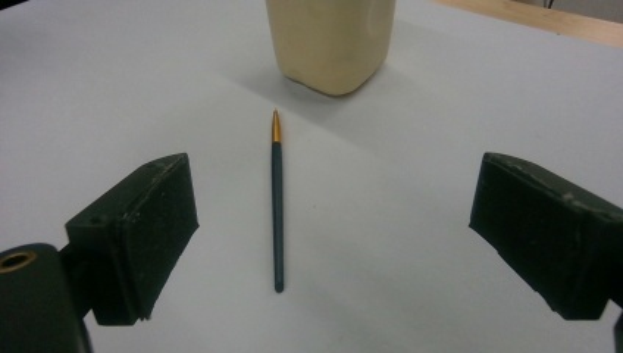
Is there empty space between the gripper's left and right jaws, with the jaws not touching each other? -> Yes, the jaws are apart.
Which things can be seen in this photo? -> In view are a thin dark stick with a pointed gold-coloured tip, the lower part of a beige container, a pale tabletop and two gripper jaws.
How far is point <103, 31> from me, looking through this camera? -> 387 mm
Estimate depth: point <544, 216>. -> 72 mm
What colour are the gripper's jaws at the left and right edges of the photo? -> The gripper's jaws are black.
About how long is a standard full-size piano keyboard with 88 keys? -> A standard 88-key piano keyboard is a little over 1.2 metres long.
Which has more distance from the camera: point <47, 146> or the pencil at <276, 214>? -> point <47, 146>
